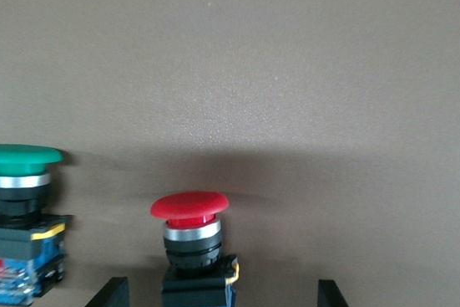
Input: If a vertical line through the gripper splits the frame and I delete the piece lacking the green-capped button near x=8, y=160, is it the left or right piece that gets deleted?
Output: Right.
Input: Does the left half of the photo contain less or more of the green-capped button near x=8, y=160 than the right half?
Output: More.
